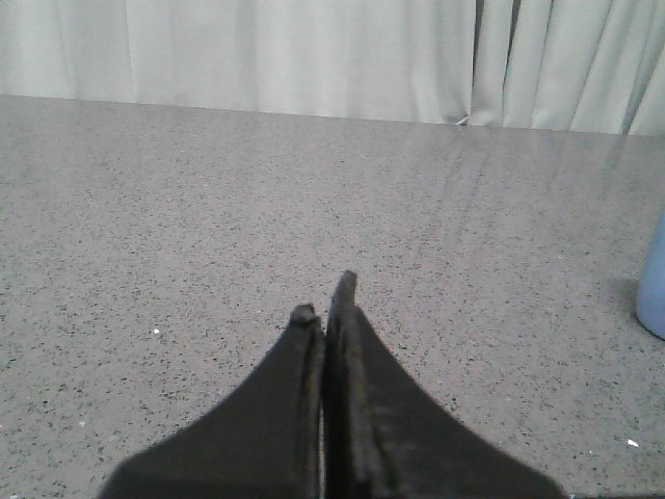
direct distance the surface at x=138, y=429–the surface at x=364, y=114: 634 millimetres
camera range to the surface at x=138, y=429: 283 millimetres
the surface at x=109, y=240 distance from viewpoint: 445 millimetres
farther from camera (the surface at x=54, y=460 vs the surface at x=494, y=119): the surface at x=494, y=119
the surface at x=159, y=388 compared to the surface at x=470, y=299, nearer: the surface at x=159, y=388
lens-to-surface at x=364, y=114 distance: 823 millimetres
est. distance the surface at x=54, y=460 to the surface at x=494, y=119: 766 millimetres
